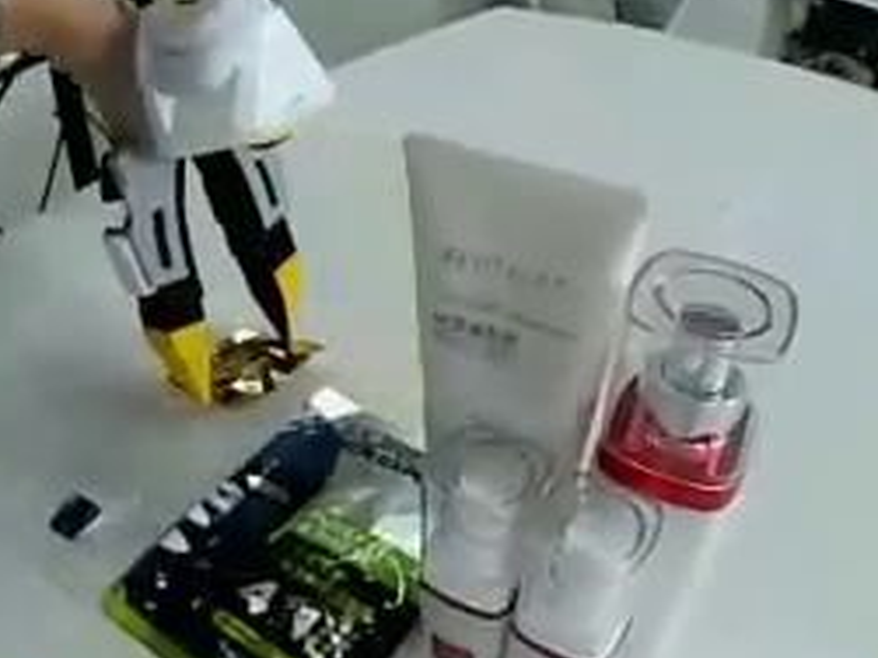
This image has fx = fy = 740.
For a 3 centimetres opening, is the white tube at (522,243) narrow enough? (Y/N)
N

